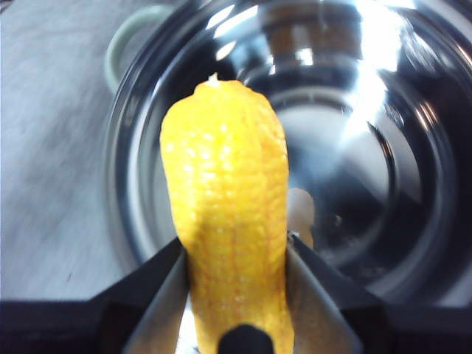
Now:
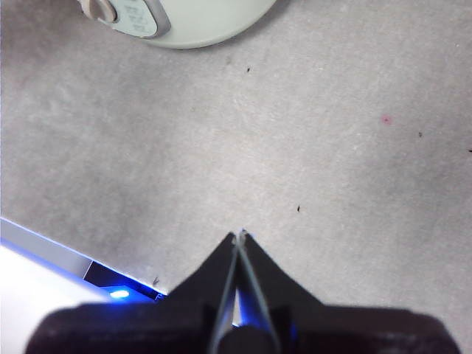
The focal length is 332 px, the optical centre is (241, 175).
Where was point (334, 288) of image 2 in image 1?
out of view
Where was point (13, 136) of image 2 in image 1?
out of view
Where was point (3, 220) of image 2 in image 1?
out of view
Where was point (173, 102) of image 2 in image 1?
out of view
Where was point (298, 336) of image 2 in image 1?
on the gripper
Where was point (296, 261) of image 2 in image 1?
out of view
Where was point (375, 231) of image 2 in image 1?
out of view
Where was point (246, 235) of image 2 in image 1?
on the gripper
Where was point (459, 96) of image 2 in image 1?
out of view
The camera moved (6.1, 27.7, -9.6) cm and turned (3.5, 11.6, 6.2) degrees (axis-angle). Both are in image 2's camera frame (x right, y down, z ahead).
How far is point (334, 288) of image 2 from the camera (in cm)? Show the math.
Same point in image 1: out of view, so can't triangulate
Depth ≈ 32.8 cm
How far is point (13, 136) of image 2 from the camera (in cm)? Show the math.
Same point in image 1: out of view, so can't triangulate
Depth ≈ 38.1 cm
